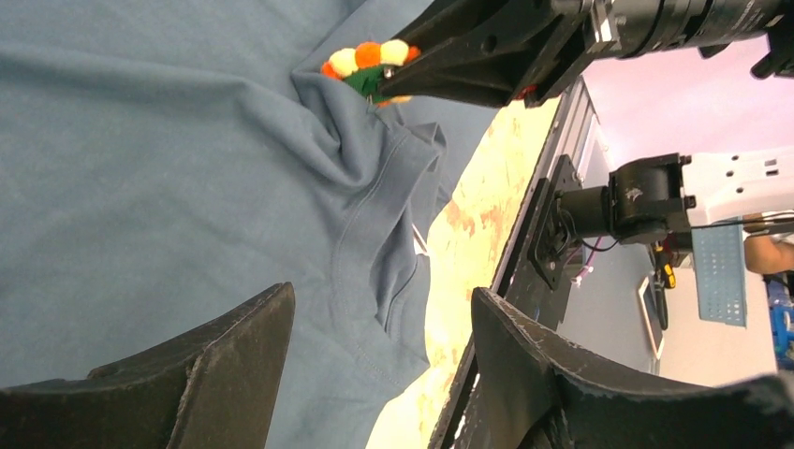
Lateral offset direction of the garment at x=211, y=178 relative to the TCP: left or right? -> Left
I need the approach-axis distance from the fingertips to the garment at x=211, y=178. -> 7.5 cm
